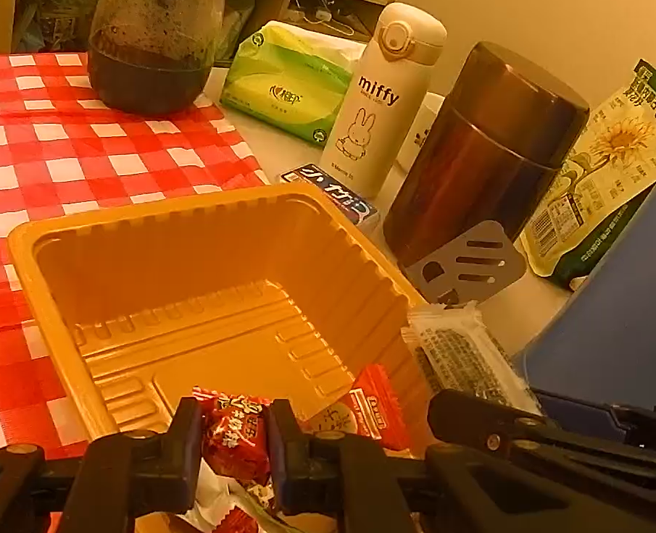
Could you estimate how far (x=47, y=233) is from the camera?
0.798 ft

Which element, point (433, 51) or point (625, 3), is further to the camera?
point (625, 3)

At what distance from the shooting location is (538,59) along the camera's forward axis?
3.206ft

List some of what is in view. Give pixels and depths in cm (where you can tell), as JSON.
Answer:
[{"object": "orange tray", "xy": [49, 263]}, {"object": "red snack packet", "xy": [235, 434], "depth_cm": 12.7}]

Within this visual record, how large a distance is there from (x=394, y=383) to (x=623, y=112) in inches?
17.76

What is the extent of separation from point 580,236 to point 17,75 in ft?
1.948

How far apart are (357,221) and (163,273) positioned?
17.3 centimetres

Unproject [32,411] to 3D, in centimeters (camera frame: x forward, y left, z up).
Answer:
(23.7, 14.7, -7.4)

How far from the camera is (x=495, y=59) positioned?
37.0 cm

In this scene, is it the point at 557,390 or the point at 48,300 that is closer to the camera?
the point at 48,300

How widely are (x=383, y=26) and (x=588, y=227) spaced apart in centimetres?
27.9

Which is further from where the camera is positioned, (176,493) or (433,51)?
(433,51)

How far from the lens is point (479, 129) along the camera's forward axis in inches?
15.26

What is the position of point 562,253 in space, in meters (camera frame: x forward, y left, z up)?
(0.525, -0.245, 0.015)

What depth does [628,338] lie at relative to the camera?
11.95 inches

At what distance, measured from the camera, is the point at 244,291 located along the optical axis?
36.0 centimetres

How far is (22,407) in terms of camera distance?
0.775 ft

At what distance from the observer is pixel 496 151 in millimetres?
386
